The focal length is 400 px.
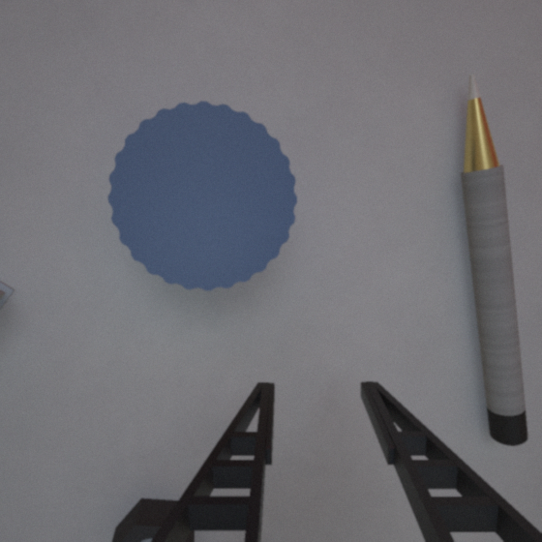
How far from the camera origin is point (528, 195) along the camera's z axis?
6.23 inches

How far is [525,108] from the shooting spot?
0.152 meters

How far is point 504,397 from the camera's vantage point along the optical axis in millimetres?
156

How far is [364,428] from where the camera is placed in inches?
6.41

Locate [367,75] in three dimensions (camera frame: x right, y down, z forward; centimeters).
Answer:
(3.4, -6.8, 14.1)

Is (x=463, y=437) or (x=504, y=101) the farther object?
(x=463, y=437)

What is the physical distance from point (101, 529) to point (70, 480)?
0.023 meters

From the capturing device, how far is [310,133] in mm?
141

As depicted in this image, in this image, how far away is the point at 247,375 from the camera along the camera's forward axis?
151 millimetres

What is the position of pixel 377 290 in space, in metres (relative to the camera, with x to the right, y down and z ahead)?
(0.041, 0.008, 0.154)

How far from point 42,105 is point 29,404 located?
0.099 m

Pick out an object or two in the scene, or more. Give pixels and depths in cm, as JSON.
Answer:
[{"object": "cap", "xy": [202, 195], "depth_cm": 10.8}, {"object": "marker", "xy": [493, 277], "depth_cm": 14.7}]

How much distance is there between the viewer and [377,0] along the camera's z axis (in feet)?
0.450

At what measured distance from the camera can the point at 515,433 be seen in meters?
0.159

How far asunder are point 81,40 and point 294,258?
0.097 m

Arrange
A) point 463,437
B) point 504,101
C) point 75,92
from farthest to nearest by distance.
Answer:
1. point 463,437
2. point 504,101
3. point 75,92

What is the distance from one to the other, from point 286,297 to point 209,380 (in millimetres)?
42

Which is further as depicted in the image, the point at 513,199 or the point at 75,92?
the point at 513,199
